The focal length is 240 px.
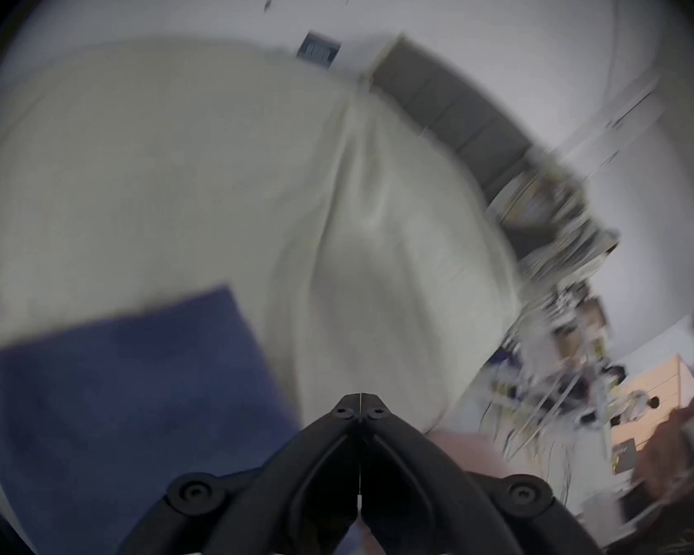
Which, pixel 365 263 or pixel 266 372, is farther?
pixel 365 263

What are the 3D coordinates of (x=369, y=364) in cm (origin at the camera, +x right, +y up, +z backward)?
(2.0, -7.9, -20.4)

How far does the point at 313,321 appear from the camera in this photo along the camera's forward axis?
184 millimetres

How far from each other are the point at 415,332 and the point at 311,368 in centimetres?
14.0

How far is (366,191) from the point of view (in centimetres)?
31.8

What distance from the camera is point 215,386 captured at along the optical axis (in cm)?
12.4

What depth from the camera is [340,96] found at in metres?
0.504

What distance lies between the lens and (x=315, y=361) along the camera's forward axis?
17.3 cm

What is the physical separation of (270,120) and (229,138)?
9.4 centimetres

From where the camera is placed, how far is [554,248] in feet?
1.575

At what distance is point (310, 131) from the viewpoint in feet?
1.050

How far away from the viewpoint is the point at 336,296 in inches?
8.32

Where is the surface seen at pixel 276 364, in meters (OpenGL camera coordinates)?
(-0.050, -0.060, -0.154)

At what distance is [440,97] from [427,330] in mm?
866

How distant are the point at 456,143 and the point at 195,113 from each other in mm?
764

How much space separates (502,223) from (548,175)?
20.6 centimetres

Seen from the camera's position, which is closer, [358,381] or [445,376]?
[358,381]

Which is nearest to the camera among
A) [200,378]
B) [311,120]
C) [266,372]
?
[200,378]

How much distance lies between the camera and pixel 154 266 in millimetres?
131

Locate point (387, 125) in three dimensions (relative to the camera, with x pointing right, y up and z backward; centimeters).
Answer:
(10.4, 41.4, -55.3)

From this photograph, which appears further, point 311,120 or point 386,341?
point 311,120

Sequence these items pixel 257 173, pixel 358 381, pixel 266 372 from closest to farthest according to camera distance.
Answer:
pixel 266 372
pixel 358 381
pixel 257 173

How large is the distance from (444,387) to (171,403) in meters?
0.274
